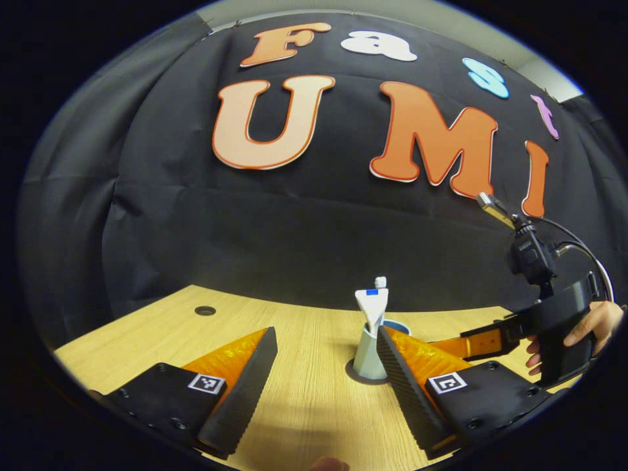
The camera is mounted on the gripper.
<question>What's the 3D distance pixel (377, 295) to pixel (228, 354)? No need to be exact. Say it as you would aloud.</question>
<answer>Two hundred sixty-two millimetres.</answer>
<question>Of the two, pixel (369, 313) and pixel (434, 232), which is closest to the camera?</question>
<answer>Pixel (369, 313).</answer>
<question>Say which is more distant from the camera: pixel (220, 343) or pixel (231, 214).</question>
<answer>Pixel (231, 214).</answer>
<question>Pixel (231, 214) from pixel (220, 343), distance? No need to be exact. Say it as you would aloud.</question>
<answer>Three hundred fifty-eight millimetres.</answer>
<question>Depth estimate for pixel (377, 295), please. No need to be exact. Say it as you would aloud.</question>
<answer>Three hundred seven millimetres.</answer>
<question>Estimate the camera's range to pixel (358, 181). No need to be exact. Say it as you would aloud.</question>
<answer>Four hundred sixty-seven millimetres.</answer>
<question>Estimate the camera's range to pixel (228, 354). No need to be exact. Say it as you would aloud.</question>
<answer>Ninety-five millimetres.</answer>
